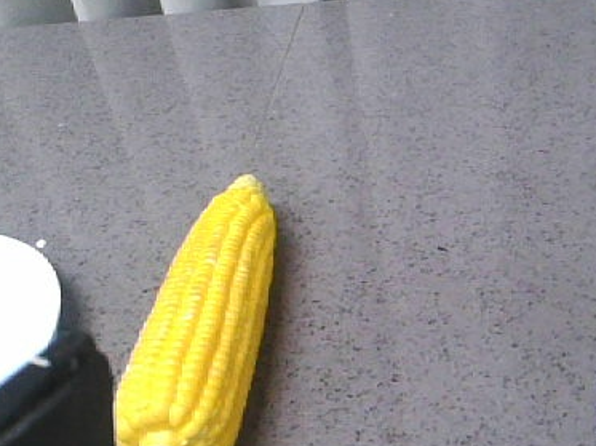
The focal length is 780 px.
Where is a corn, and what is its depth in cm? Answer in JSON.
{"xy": [182, 392], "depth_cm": 29.0}
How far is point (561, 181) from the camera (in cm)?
44.3
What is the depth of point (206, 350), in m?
0.306
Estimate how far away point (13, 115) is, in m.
0.603
